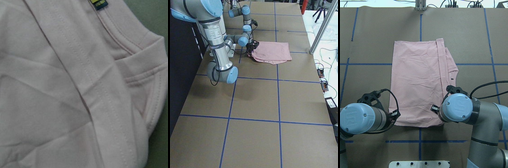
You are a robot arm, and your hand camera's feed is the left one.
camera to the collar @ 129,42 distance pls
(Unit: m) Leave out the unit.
0.175

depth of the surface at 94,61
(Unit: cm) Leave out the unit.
17.3

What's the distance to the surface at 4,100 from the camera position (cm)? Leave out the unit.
18.1

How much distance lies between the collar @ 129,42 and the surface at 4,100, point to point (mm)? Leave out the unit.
118

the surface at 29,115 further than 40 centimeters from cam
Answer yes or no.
no

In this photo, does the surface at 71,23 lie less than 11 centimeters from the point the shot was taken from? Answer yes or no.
no

